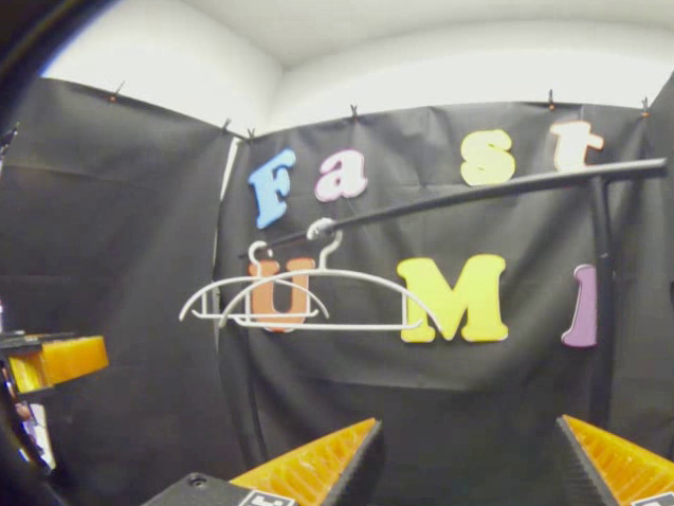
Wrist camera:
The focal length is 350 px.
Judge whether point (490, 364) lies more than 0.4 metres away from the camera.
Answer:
Yes
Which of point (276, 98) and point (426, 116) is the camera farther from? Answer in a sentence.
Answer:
I'd go with point (276, 98).
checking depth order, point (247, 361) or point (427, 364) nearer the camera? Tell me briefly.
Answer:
Point (427, 364), by the look of it.
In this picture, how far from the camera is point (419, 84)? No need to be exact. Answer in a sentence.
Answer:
It's roughly 1.8 metres from the lens.
